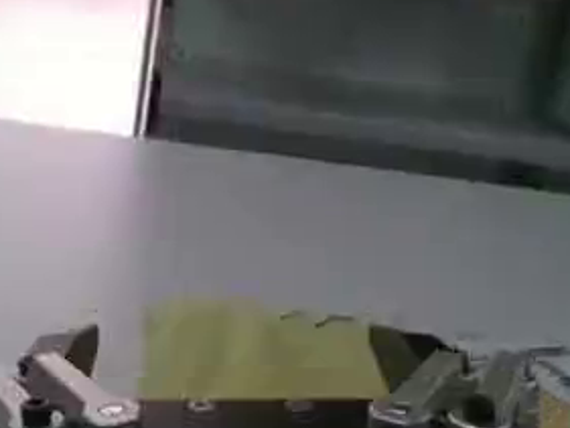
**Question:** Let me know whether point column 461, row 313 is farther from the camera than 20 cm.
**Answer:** Yes.

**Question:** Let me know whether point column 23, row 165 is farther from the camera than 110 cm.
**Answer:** No.

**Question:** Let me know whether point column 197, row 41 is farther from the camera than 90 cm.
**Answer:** Yes.

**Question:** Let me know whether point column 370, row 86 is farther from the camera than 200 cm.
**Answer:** No.

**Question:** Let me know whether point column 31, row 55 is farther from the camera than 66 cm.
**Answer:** Yes.

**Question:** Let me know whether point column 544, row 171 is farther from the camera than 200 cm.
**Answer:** No.

